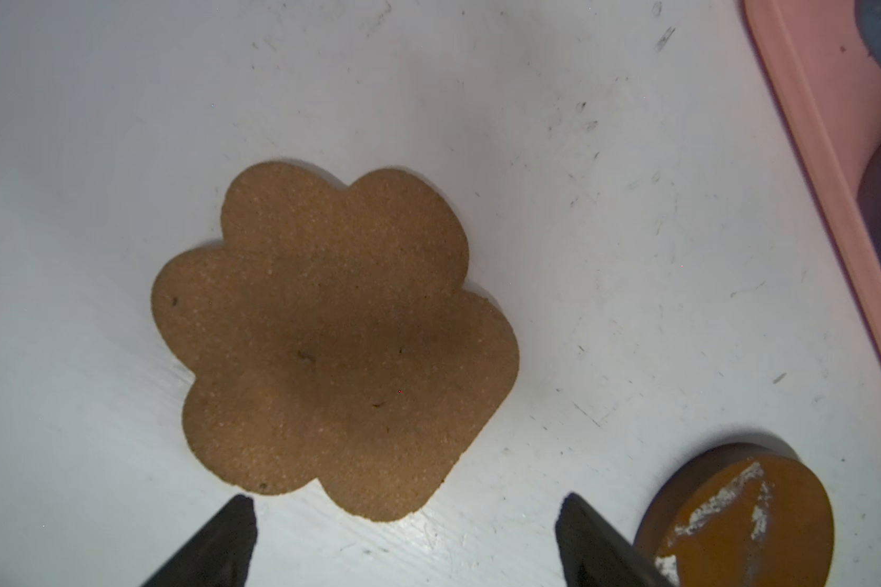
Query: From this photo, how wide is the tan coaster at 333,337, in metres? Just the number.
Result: 0.113
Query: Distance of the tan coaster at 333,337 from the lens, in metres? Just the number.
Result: 0.124
